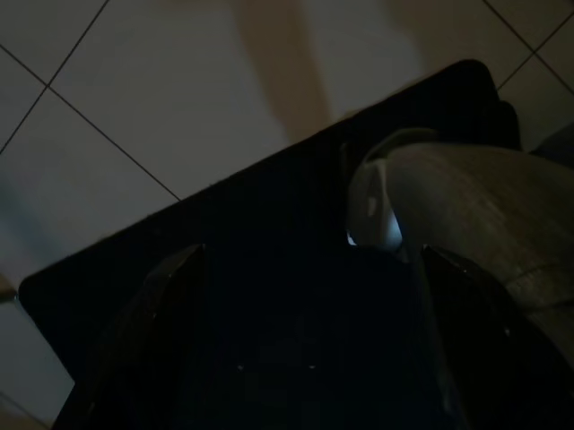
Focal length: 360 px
How far off is pixel (24, 335) from whoever took this picture? 65.5 cm
Need depth of pixel (73, 157) from the camera. 60.2 cm
Work out how far pixel (495, 77) is from the camera's viewpoint. 55.2 cm
I want to know how far pixel (93, 58) is from the camera. 56.0 cm
Range to pixel (73, 105)? 57.7 cm
How far from the camera would you say pixel (270, 96) is? 56.2 cm
Quick check: how far is pixel (24, 335) from pixel (495, 77)? 90.4 cm
Estimate the distance from the camera to pixel (356, 33). 54.9 cm
